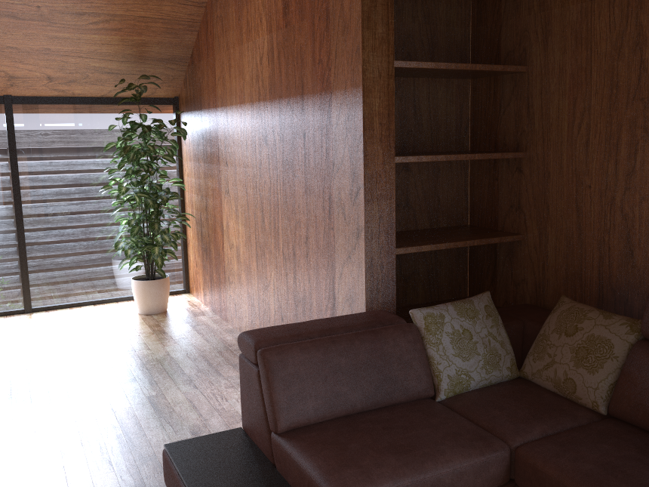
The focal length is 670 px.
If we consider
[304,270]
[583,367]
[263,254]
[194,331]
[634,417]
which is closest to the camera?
[634,417]

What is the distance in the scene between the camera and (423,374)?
7.87ft

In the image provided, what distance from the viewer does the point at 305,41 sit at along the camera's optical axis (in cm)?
304

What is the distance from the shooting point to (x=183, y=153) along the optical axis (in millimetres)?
5257

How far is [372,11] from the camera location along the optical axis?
257cm

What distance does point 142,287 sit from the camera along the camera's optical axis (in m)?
4.80

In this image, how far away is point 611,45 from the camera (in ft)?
8.25

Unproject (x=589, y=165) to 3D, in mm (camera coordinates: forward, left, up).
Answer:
(2668, -1074, 316)

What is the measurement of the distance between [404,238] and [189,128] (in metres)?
2.57

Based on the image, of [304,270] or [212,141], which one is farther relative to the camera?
[212,141]

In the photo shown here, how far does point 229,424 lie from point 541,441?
4.74 ft

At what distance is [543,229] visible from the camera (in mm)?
2936

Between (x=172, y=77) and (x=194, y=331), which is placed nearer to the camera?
(x=194, y=331)

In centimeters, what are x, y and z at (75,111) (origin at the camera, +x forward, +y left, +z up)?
(498, 181, 97)

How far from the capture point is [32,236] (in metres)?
4.97

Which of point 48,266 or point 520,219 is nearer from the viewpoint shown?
point 520,219

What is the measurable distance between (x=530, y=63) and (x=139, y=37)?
2.73m

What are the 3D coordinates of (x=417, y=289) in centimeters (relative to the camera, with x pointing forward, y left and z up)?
(334, -47, -23)

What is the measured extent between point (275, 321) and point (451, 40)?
1.75 meters

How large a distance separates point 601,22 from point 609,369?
133 cm

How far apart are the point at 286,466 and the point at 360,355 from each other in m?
0.46

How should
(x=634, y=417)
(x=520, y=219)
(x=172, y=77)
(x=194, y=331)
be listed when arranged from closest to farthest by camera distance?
(x=634, y=417) → (x=520, y=219) → (x=194, y=331) → (x=172, y=77)

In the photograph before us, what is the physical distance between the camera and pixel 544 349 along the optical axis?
2456 mm
